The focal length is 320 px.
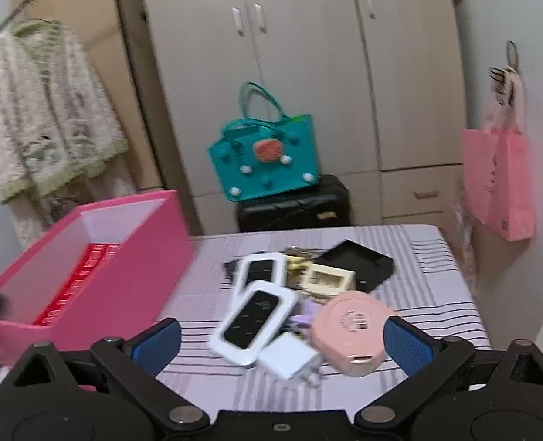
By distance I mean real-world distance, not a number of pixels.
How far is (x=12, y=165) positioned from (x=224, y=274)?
0.87 metres

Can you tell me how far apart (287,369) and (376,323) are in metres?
0.09

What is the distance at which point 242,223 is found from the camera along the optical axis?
39.75 inches

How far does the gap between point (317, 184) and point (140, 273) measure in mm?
771

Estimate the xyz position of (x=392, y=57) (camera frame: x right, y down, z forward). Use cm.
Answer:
(39.9, -55.8, 94.7)

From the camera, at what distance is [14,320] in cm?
33.5

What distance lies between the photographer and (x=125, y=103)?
120.1 centimetres

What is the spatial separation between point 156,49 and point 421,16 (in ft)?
3.04

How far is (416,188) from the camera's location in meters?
1.14

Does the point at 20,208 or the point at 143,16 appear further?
the point at 143,16

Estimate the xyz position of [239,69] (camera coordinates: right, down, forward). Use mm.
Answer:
(-109, -515, 1021)

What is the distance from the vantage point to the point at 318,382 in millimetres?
258

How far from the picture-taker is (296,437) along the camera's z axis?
0.160 feet

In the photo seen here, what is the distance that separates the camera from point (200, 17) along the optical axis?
0.95m

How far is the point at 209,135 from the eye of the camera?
113.5 centimetres

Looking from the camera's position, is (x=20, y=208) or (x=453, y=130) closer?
(x=20, y=208)

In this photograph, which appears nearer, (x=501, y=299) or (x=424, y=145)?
(x=501, y=299)

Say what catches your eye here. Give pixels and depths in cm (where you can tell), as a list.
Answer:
- white charger block (288, 355): 26.7 cm
- flat black case (358, 266)
- round pink case (349, 329): 26.7 cm
- black suitcase (295, 205): 97.4 cm
